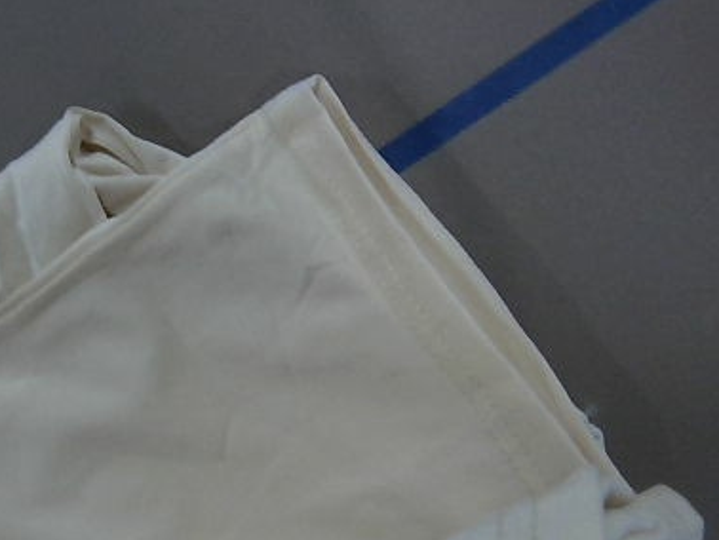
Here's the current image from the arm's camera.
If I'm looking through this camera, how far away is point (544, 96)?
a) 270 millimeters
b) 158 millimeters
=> a)
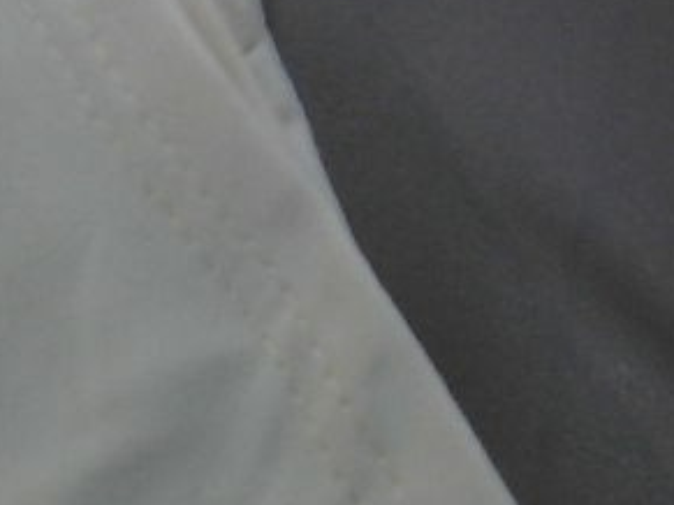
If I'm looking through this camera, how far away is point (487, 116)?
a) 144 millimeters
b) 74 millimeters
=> a)
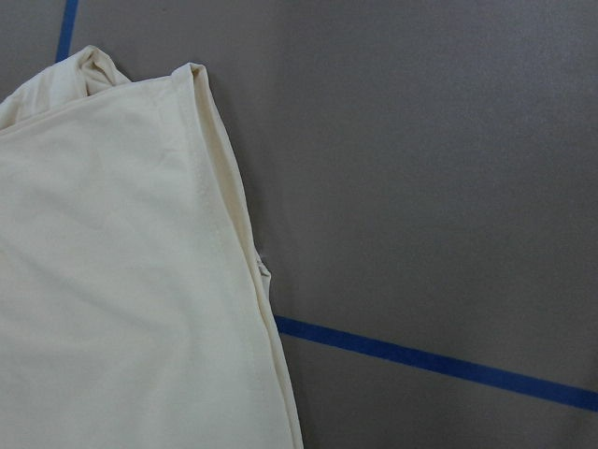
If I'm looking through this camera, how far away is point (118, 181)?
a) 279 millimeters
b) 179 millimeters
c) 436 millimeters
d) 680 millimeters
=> a)
